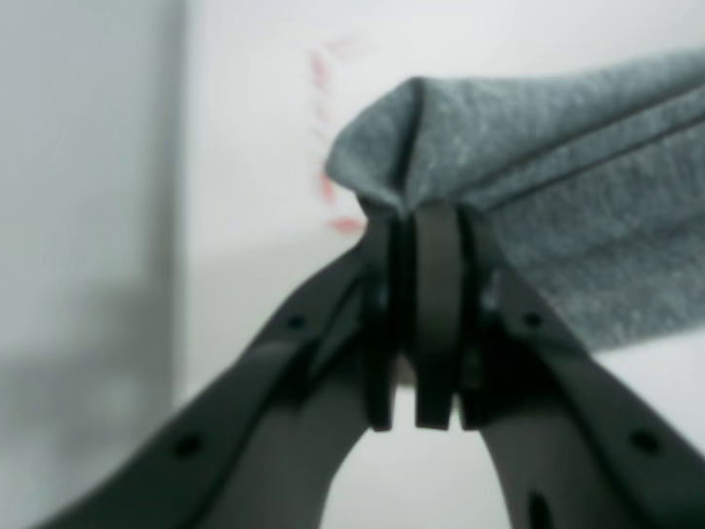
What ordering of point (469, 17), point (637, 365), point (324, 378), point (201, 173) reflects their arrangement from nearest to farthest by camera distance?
point (324, 378), point (637, 365), point (469, 17), point (201, 173)

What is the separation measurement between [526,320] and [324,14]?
1.483 feet

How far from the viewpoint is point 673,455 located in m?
0.06

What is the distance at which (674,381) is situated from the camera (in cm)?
24.5

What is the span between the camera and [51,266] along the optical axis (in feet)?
1.80

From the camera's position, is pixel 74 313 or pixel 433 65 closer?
pixel 433 65

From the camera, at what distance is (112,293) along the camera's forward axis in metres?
0.59

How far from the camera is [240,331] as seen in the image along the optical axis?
0.43m

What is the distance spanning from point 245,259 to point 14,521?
1.061 feet

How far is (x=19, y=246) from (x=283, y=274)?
27.7 centimetres

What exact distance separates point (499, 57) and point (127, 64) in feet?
1.46

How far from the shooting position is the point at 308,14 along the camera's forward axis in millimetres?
484

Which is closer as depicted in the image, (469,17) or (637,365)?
(637,365)

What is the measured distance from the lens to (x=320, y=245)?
40.7 centimetres

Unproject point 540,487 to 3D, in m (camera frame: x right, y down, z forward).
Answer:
(0.028, 0.033, 0.075)

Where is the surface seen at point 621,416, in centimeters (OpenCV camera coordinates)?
(3.4, 1.9, 6.1)

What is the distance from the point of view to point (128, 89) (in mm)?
616

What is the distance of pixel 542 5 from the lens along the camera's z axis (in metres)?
0.34

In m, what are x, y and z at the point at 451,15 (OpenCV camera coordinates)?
(0.074, -0.184, 0.384)

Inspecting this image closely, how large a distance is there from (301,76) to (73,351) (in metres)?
0.35

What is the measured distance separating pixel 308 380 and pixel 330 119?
15.00 inches

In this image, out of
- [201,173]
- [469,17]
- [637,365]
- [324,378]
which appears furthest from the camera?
[201,173]
